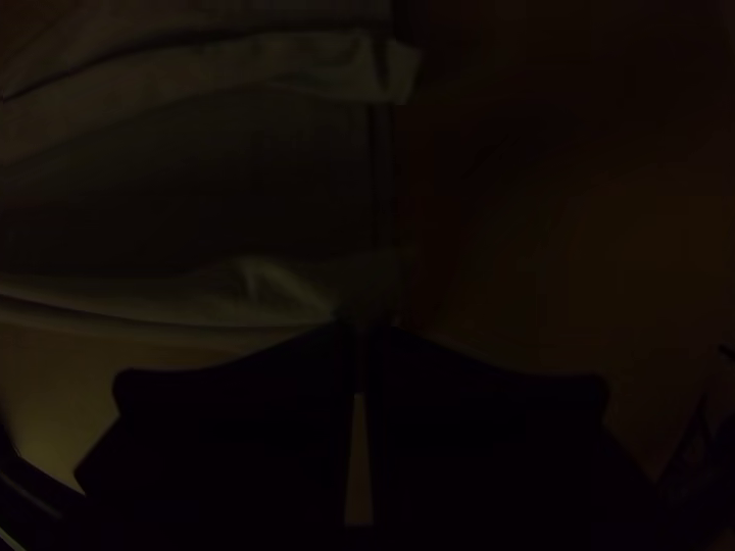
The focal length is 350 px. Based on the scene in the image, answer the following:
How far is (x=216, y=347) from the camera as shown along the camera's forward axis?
0.15 metres

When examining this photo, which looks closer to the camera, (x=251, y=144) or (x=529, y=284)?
(x=251, y=144)

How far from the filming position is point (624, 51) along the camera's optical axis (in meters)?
0.13

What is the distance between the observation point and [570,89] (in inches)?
5.54

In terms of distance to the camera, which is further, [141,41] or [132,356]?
[132,356]

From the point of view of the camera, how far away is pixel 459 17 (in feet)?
0.43

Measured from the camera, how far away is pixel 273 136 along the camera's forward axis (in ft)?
0.41

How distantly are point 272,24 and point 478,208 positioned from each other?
0.12 m

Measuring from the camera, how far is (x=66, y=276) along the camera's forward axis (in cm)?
14.1

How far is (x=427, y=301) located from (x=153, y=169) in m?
0.14

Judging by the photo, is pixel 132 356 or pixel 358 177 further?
pixel 132 356

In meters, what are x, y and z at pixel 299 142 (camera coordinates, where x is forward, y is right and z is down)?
(0.127, -0.026, -0.051)

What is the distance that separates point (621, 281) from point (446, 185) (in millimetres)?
127

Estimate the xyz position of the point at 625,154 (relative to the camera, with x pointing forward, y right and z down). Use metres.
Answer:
(0.150, 0.146, -0.063)

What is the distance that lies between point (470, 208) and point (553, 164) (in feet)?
0.17

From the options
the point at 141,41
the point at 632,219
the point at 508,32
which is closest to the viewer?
the point at 141,41

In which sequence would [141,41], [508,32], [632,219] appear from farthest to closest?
[632,219]
[508,32]
[141,41]

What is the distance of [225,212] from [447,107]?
11.1 cm

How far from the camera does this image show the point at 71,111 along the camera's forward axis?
0.383 ft

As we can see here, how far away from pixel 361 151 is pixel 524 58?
10.1 cm

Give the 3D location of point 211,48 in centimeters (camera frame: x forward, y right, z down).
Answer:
(11.0, -6.4, -9.0)

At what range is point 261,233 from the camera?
13.7cm

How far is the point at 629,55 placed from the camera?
131mm
